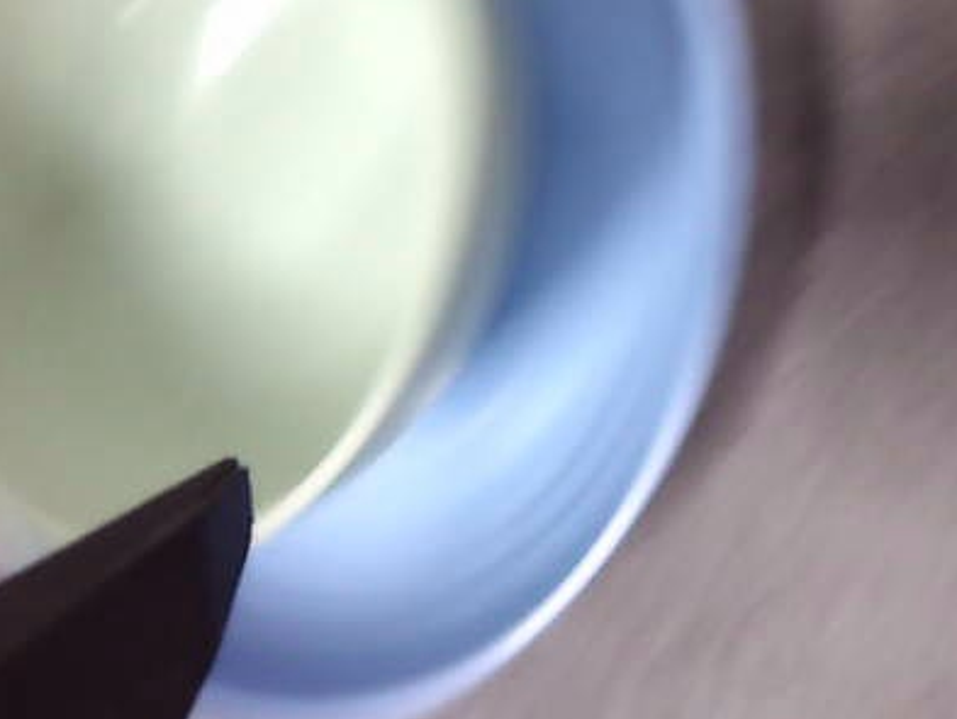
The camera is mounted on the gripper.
Which way and how far, horizontally and vertically, to line the fingers up with the bowl located at (152, 135) in cm? A rough figure will do. Leave out the unit. Positive means right and down. [-11, 0]
What's the approach-axis offset to the bowl located at (152, 135) from the fingertips in cm? A rough figure will do. Leave out the unit. 13
